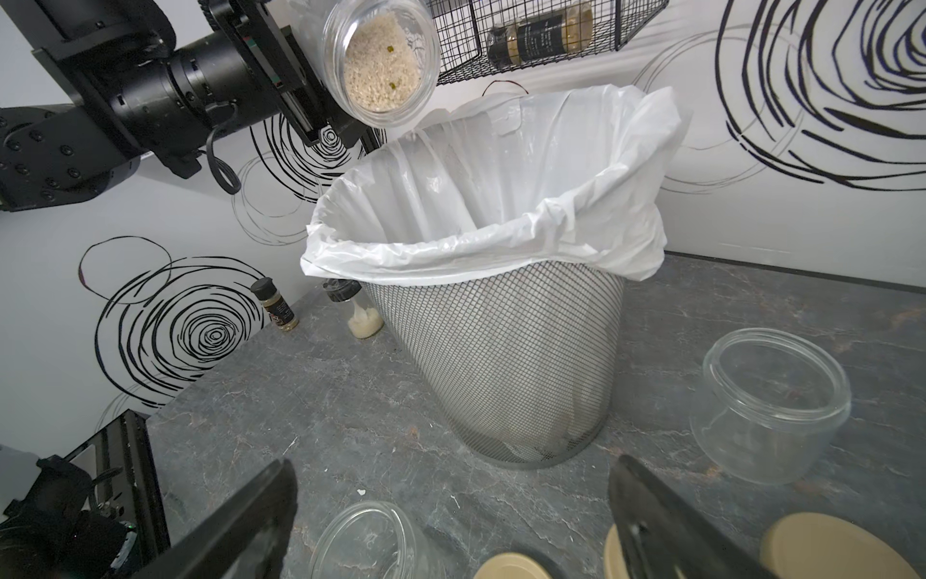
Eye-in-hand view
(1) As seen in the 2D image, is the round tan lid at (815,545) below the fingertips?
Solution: Yes.
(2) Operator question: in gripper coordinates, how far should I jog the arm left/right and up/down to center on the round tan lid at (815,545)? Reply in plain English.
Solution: To line the gripper up with the round tan lid at (815,545) in its own frame, it should move 0.263 meters to the right and 0.174 meters down.
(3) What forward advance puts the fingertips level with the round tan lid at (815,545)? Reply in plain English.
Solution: Projected onto the approach axis, the distance from the fingertips to the round tan lid at (815,545) comes to 0.073 meters.
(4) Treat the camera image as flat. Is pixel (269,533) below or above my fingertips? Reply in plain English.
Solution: In the camera image, pixel (269,533) is below the fingertips.
